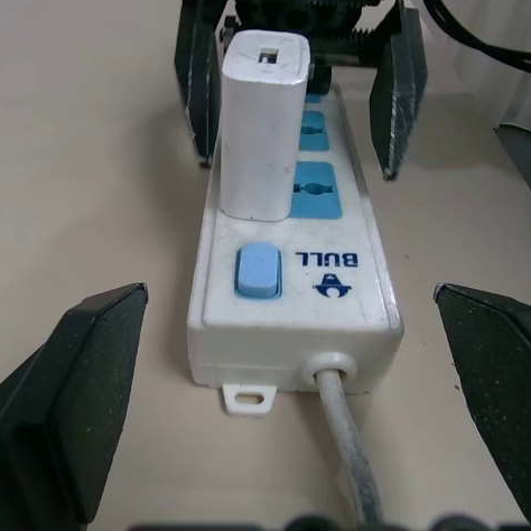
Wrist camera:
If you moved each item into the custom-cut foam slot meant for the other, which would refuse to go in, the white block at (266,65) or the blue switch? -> the white block
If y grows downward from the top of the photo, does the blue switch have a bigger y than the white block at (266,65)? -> yes
